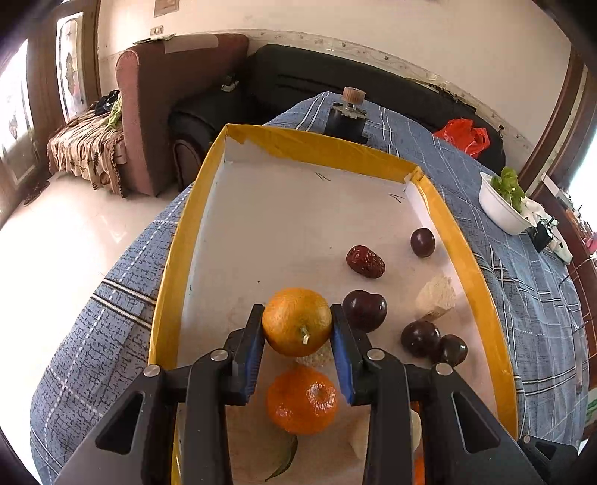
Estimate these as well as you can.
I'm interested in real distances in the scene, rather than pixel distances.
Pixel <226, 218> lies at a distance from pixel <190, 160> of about 1.154 m.
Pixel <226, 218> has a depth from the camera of 0.177 m.
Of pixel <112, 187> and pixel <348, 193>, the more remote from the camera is pixel <112, 187>.
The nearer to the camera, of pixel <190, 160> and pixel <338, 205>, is pixel <338, 205>.
